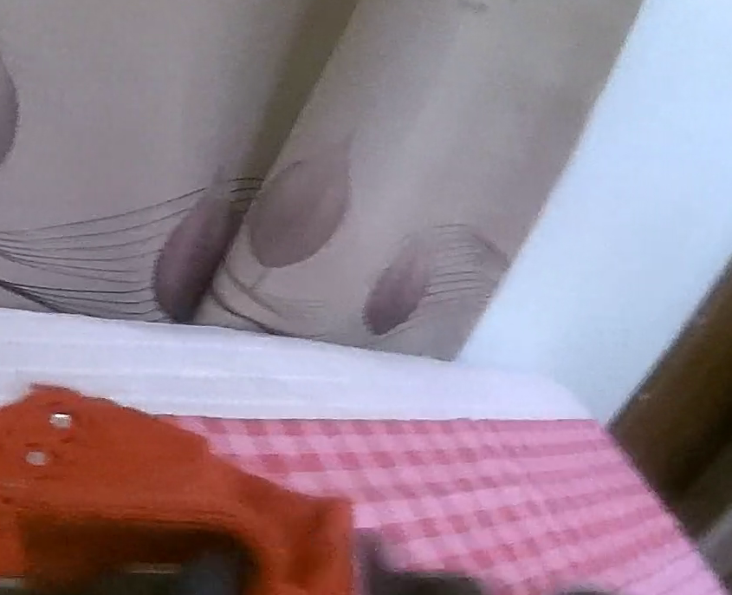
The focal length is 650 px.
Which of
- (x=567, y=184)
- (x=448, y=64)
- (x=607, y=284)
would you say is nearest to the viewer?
(x=448, y=64)

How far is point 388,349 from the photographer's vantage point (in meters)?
0.478

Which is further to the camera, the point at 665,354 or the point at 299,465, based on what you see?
the point at 665,354

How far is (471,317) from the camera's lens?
0.499 meters

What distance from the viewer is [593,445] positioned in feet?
1.805

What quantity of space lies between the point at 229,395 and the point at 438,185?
17.4 centimetres

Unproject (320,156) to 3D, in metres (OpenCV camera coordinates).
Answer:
(-0.022, -0.071, 0.319)

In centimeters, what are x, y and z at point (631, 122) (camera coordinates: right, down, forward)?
(20.7, -14.0, 46.0)

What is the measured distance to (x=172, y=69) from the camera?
0.287 metres

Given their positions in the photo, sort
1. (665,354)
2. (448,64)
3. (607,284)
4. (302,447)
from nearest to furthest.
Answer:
1. (448,64)
2. (302,447)
3. (607,284)
4. (665,354)

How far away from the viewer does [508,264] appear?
473 mm

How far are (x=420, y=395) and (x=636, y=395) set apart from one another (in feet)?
1.347

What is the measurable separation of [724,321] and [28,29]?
815 mm

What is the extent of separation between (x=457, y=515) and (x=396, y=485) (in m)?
0.044

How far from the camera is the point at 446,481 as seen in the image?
1.299 feet

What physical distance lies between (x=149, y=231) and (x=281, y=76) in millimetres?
108

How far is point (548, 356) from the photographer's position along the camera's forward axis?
59.9 centimetres

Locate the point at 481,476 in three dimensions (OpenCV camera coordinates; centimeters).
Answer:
(7.9, 11.8, 41.8)

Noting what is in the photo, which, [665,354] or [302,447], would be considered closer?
[302,447]

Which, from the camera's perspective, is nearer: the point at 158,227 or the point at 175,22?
the point at 175,22

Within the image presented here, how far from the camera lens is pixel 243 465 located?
1.052 feet

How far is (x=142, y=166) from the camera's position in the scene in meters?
0.309

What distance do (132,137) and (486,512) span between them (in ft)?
0.990
